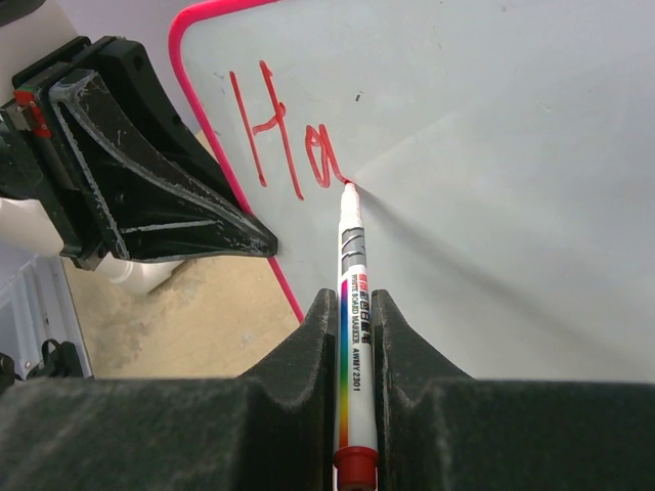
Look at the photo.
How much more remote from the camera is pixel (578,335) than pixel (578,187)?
1.6 in
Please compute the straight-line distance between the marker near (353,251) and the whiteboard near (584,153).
3.4 in
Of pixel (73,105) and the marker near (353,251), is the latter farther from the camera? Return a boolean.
false
